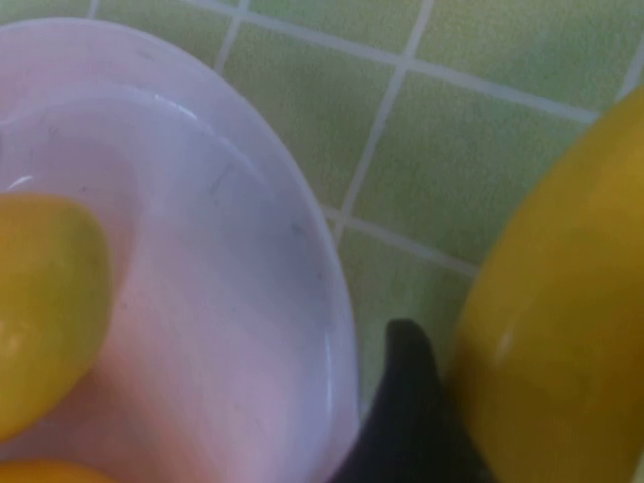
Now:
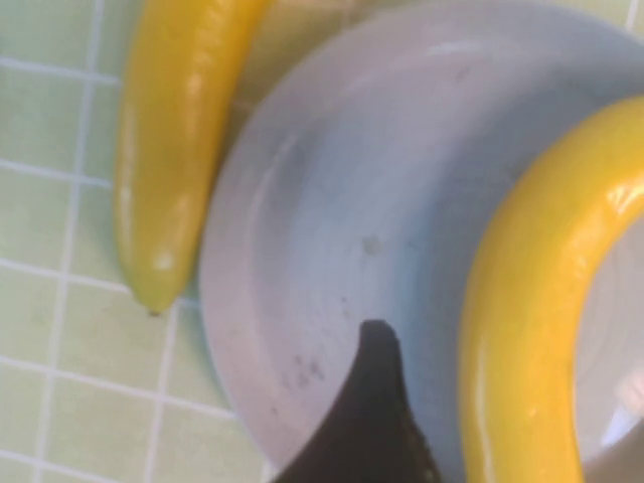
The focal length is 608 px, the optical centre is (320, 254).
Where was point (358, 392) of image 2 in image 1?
on the gripper
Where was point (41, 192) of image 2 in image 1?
out of view
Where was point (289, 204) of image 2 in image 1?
out of view
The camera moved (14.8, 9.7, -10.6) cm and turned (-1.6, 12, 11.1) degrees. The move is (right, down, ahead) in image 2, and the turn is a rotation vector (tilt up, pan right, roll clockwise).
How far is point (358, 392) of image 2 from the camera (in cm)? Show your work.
Match in image 1: it moves with the camera, so can't triangulate
Depth by eye ≈ 8.8 cm
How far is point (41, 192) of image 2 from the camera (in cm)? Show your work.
Match in image 1: out of view, so can't triangulate
Depth by eye ≈ 25.5 cm
